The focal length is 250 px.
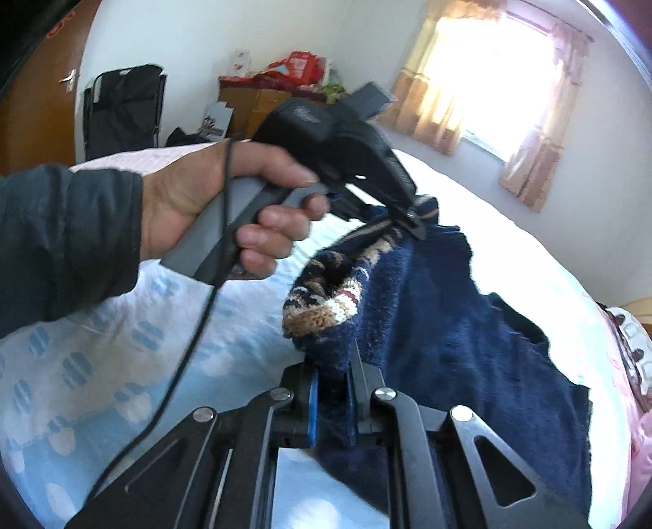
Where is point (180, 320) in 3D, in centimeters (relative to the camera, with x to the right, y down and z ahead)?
(-11.9, 3.3, 17.4)

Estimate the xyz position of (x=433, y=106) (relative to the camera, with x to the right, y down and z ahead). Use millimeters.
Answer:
(860, -1410, 1535)

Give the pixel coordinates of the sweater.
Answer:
[440,309]

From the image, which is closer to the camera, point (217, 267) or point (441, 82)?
point (217, 267)

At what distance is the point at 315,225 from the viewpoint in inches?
13.72

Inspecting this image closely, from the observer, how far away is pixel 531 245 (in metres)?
0.786

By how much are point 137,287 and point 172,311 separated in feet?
0.154

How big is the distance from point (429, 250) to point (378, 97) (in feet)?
0.496

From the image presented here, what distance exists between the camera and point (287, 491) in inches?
4.20

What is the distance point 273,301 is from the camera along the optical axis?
8.67 inches

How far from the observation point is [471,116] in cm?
146.4

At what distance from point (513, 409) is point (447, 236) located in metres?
0.189

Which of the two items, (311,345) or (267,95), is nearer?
(311,345)

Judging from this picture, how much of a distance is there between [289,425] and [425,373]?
0.143m

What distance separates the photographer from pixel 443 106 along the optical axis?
149.0 cm

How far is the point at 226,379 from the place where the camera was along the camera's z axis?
155 millimetres

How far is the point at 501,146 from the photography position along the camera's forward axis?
4.663ft

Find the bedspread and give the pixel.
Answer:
[102,366]

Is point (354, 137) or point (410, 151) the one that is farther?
point (410, 151)
